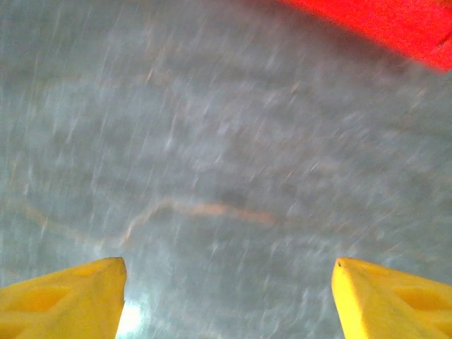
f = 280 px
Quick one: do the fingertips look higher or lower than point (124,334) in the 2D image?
Higher
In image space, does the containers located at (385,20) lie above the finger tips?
Yes
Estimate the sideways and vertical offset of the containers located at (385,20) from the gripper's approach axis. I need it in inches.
Right: 3.7 in / up: 3.2 in
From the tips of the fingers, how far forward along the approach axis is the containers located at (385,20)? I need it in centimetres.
Approx. 11.6 cm
